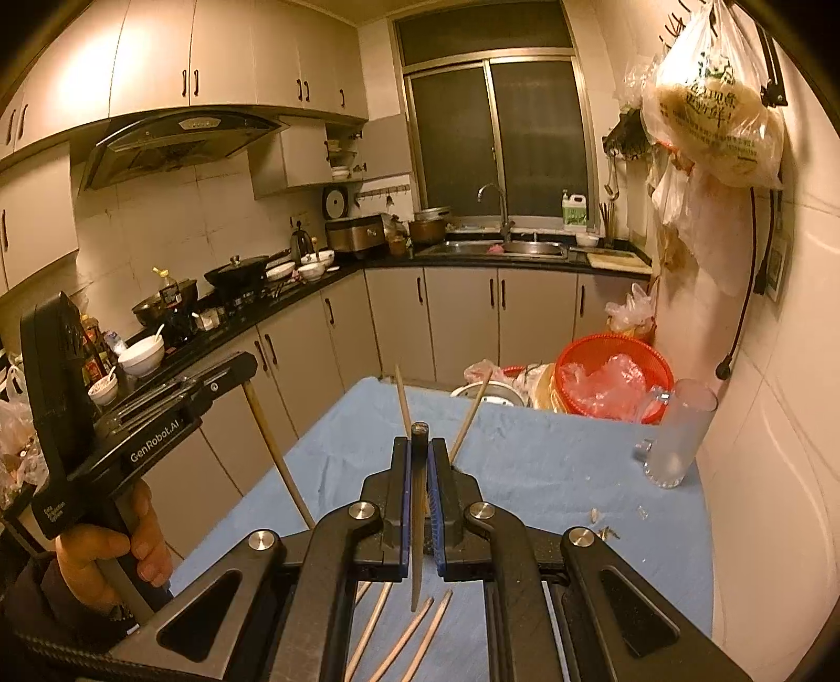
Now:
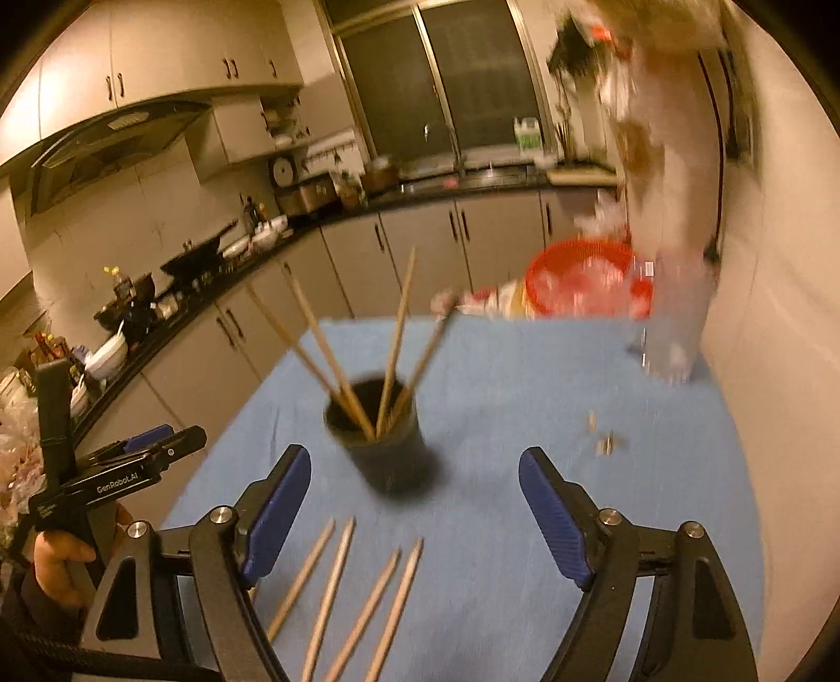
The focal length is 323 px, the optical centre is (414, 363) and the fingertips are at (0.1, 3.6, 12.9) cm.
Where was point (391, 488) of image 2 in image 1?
[428, 547]
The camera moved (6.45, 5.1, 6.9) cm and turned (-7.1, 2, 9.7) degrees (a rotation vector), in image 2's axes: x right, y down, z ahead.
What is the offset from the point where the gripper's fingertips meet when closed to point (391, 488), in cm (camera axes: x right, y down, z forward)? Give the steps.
Same point in image 1: (428, 547)
Lens distortion: too large to triangulate
Depth by eye: about 29.7 cm
Right of the camera: about -2.2 cm
Down from the camera: about 12.2 cm
From the fingertips = (right, down, depth) - fingertips = (-2.2, 12.2, 29.7) - (0.1, 3.6, 12.9) = (-2.3, 8.6, 16.8) cm
Between the fingers? no
